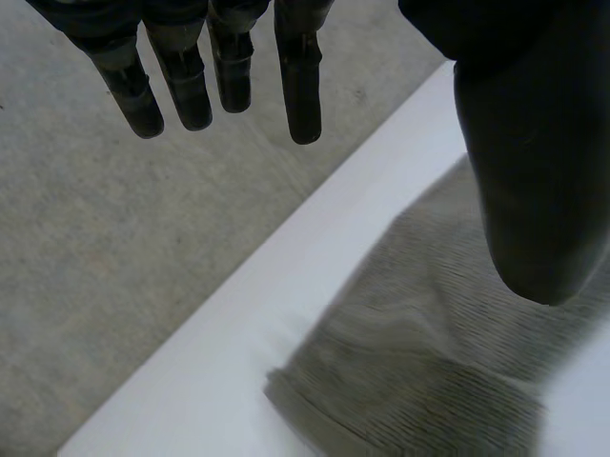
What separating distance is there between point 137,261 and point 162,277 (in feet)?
0.143

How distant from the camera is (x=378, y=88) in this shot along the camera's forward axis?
2.353 ft

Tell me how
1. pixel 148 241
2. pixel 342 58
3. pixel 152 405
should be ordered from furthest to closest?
pixel 342 58 → pixel 148 241 → pixel 152 405

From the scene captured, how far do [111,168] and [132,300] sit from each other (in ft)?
0.637

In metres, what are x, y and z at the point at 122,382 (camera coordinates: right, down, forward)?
(-0.274, 0.226, 0.555)

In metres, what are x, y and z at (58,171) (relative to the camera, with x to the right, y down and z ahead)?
(-0.333, -0.081, 0.499)

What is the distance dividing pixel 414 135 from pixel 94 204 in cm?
48.5

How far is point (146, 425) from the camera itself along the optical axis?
42.5 cm

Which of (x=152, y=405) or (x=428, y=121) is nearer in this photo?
(x=152, y=405)

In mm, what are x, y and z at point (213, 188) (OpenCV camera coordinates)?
(-147, -68, 592)

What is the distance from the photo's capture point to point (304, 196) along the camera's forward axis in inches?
26.12

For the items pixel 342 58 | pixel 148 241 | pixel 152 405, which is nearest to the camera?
pixel 152 405

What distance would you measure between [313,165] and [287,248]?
18.5 cm

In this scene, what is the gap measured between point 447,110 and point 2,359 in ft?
2.384

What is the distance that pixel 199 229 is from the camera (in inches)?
23.16

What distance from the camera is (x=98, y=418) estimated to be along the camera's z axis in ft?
1.707

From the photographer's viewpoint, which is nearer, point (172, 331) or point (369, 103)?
point (172, 331)

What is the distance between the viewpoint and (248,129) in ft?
2.002

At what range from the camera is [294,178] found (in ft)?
2.144

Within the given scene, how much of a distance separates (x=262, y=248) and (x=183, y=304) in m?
0.153

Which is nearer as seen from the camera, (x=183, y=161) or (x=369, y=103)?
(x=183, y=161)

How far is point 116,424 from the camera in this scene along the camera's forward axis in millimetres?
473

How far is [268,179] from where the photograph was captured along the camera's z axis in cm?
63.2
